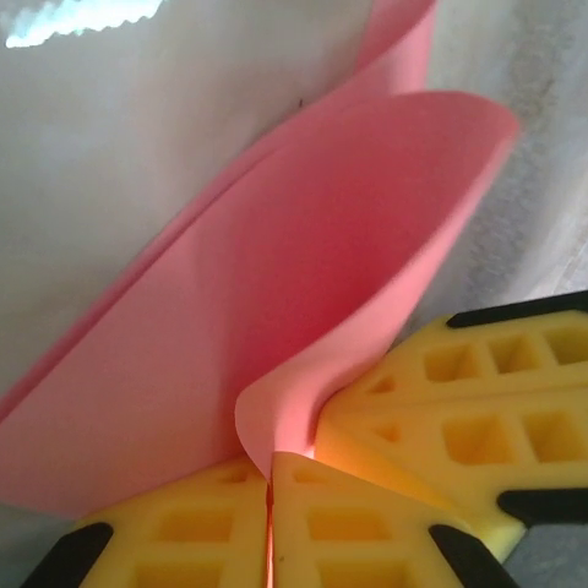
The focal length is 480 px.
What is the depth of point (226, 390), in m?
0.07
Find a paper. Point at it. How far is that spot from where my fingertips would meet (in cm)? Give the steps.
Where the fingertips would meet: at (270, 474), depth ≈ 9.4 cm
Paper: at (287, 278), depth ≈ 6.5 cm
Forward = object depth - fingertip depth = 6.5 - 9.4 = -2.9 cm
Right of the fingertips ≈ 0.2 cm
Down from the fingertips ≈ -3.7 cm
Total distance = √(forward² + right² + down²) = √((-2.9)² + 0.2² + (-3.7)²) = 4.7 cm
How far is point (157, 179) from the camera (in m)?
0.05
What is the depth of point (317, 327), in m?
0.07
